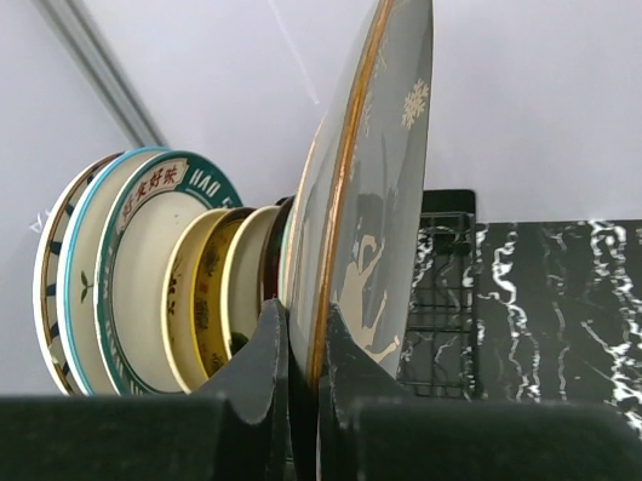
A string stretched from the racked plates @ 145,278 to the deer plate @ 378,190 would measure 0.18 m.
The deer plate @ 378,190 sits 0.19 m from the camera.
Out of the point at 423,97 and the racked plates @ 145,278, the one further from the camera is the racked plates @ 145,278.
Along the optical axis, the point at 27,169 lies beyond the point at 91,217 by 0.19 m.
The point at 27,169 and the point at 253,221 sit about 0.28 m from each other.
